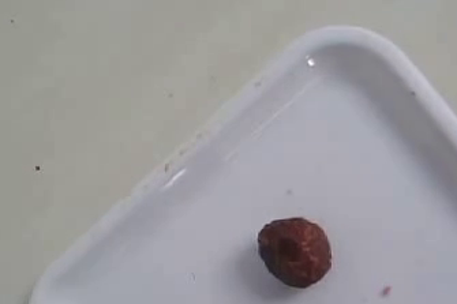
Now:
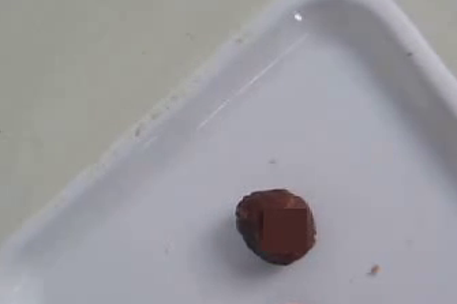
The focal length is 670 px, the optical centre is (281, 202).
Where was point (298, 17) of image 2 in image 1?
[310, 62]
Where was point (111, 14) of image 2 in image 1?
[141, 60]
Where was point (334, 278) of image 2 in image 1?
[349, 299]
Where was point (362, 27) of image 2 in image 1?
[369, 70]
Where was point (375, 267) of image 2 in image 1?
[387, 288]
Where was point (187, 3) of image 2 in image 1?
[210, 50]
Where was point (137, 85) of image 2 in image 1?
[165, 124]
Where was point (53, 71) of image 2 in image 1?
[89, 113]
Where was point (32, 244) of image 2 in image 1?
[70, 272]
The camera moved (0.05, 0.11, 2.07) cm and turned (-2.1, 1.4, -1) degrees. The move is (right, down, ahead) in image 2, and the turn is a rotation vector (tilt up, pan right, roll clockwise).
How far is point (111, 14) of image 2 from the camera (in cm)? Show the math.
Match in image 1: (141, 60)
Lens distortion: small
With the camera's turn undone = (141, 60) rotated by (2.1, -1.4, 1) degrees = (125, 31)
Disparity in y = 31 - 14 = 17 px
Pixels from centre = 31 - 202 = -171 px
Depth = (focal length * move down - pixels from centre * move ahead) / disparity = (670 * 0.11 - (-171) * 2.07) / 17 = (73.7 - (-353.97)) / 17 = 427.67 / 17 = 25.2 cm
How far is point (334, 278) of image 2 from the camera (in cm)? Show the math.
Match in image 1: (349, 299)
Lens distortion: small
With the camera's turn undone = (349, 299) rotated by (2.1, -1.4, 1) degrees = (331, 275)
Disparity in x = 331 - 334 = -3 px, too small to triangulate
Depth ~ 22.7 cm
